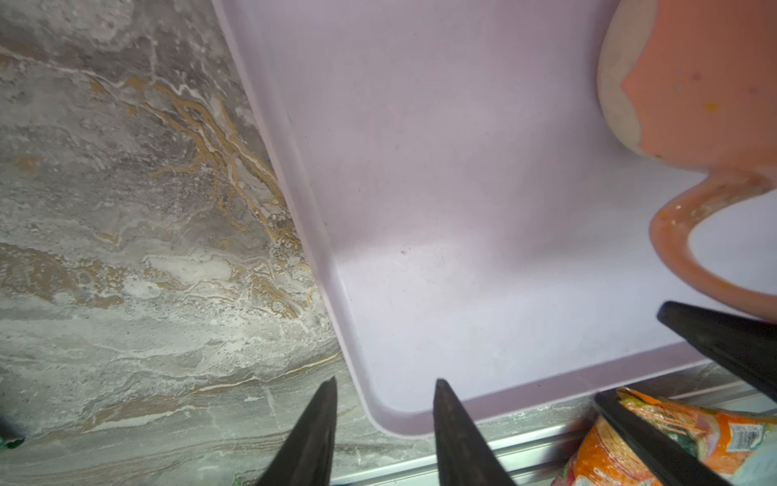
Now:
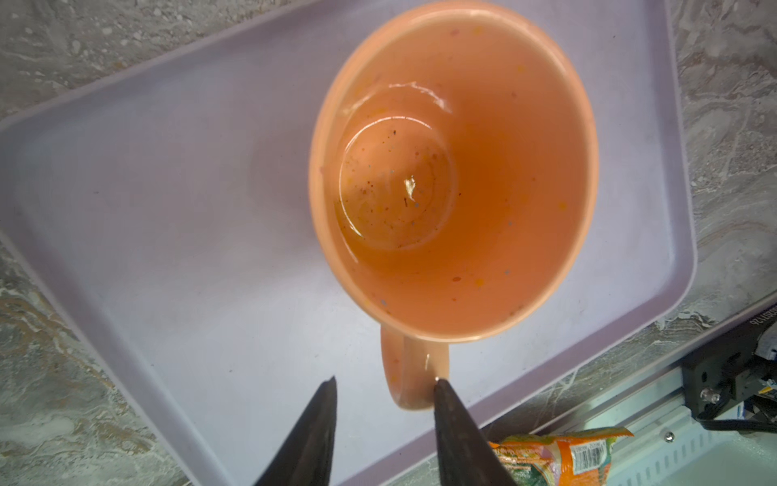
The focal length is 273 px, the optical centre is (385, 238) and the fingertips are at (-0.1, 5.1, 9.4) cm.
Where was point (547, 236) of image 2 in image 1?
out of view
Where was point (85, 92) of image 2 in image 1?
out of view
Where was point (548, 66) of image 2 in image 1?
out of view
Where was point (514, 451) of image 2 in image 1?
[671, 412]
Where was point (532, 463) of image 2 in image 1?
[687, 430]
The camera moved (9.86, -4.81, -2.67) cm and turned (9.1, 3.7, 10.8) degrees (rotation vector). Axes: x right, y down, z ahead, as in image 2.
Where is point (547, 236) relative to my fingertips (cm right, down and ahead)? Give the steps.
In image 1: out of view, so can't triangulate
Estimated depth ≈ 9.7 cm
Right of the camera = (x - centre x) · depth / focal length = (547 - 385) · 9.7 / 273 = 5.8 cm
Down from the camera = (y - centre y) · depth / focal length = (236 - 238) · 9.7 / 273 = -0.1 cm
Offset = (right, down, depth) - fingertips = (5.8, -0.1, 9.7) - (-0.1, 5.1, 9.4) = (5.9, -5.2, 0.3) cm
If I closed now, would that point be between the fingertips? no
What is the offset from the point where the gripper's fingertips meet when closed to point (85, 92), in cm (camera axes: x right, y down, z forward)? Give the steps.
In image 1: out of view, so can't triangulate
Estimated depth ≈ 12.3 cm
Right of the camera ≈ -13.6 cm
Down from the camera ≈ -6.2 cm
Offset = (right, down, depth) - fingertips = (-13.6, -6.2, 12.3) - (-0.1, 5.1, 9.4) = (-13.5, -11.3, 2.9) cm
If I closed now, would that point be between the fingertips? no
